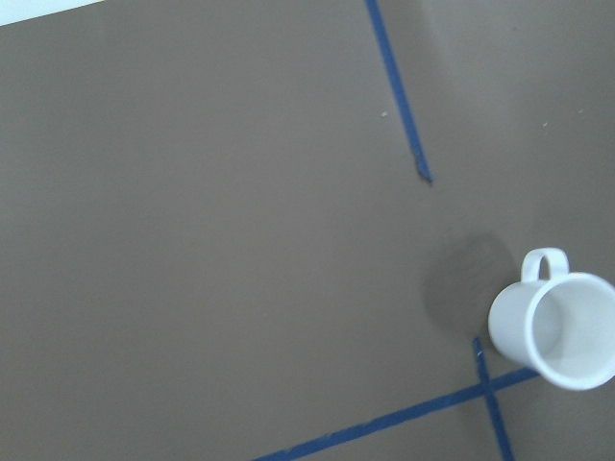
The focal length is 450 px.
**Question:** Could you estimate how far the point at (601, 390) is from the camera in inches?
**Answer:** Approximately 14.5 inches

**Question:** What distance separates the point at (272, 205) from the point at (205, 288) in inches?
**Answer:** Approximately 3.4 inches

**Question:** Tell me if the point at (227, 418) is nearer to the camera than 30 inches. Yes or no?
**Answer:** Yes

**Question:** Where along the depth axis is the point at (215, 153), counting from the camera in inches?
**Answer:** Approximately 14.6 inches

**Question:** What is the true 3D distance from the point at (601, 390) to the point at (215, 153) in inches?
**Answer:** Approximately 14.8 inches

